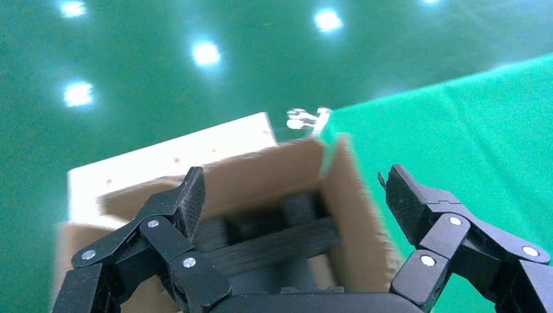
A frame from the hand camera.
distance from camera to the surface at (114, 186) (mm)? Approximately 473 mm
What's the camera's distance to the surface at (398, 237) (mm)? Approximately 409 mm
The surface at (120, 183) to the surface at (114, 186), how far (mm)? Approximately 12 mm
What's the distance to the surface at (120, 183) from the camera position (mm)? Approximately 475 mm
